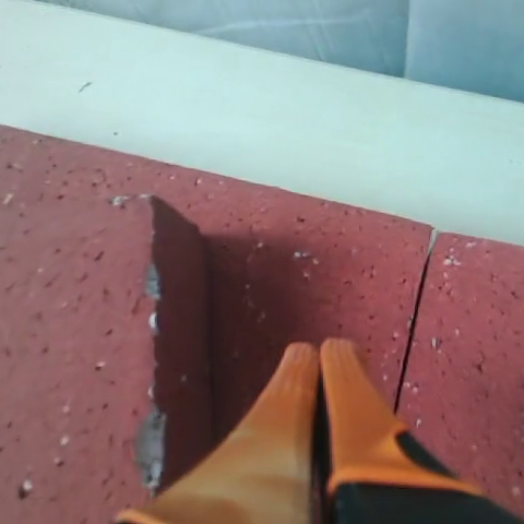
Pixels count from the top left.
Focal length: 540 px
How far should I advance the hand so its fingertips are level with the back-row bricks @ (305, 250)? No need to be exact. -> 8 centimetres
